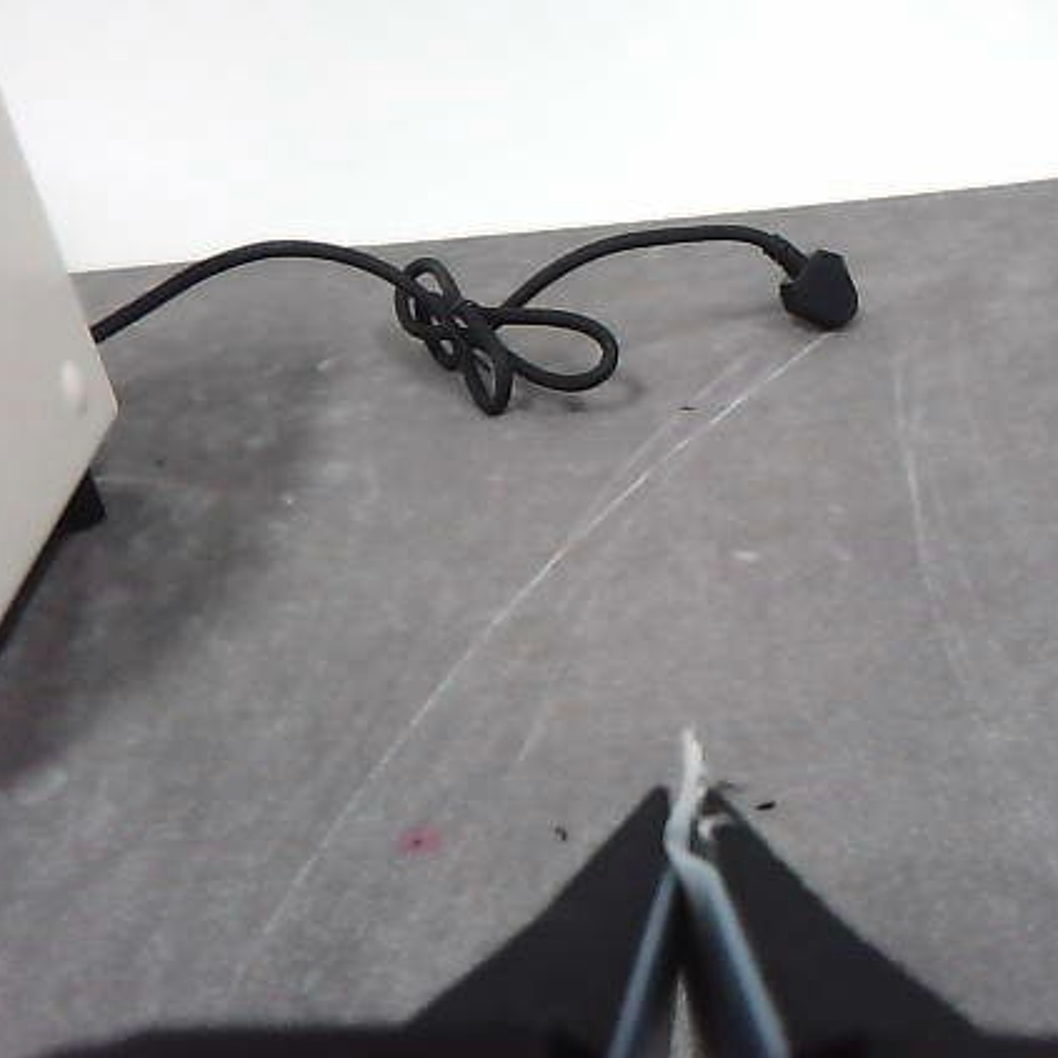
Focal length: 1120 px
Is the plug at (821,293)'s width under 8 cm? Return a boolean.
True
